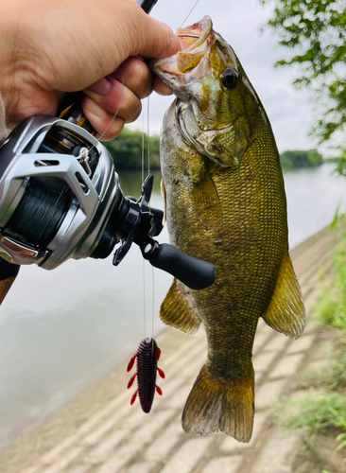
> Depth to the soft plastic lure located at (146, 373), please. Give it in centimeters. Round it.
39 cm
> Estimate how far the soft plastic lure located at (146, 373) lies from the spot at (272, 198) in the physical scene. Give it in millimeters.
160 mm
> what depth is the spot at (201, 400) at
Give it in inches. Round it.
15 in
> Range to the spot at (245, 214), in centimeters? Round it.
35 cm
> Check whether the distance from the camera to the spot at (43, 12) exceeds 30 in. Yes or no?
No
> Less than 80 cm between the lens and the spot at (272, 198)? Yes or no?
Yes
